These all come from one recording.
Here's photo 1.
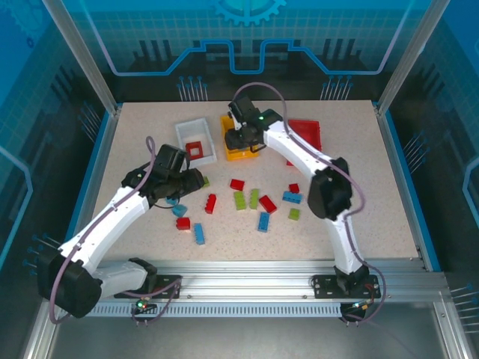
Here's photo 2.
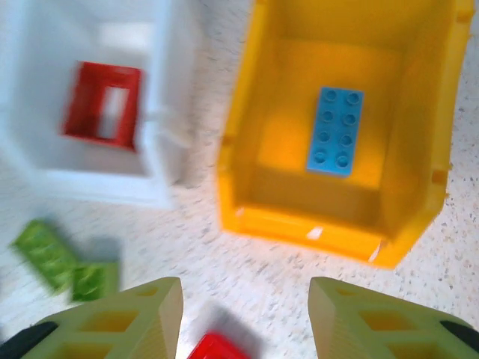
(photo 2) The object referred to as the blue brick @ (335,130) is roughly 7 centimetres long.
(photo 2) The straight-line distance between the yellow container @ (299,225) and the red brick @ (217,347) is 11 centimetres.
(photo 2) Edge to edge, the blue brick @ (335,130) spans 3 centimetres.
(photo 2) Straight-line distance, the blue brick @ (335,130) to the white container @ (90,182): 18 centimetres.
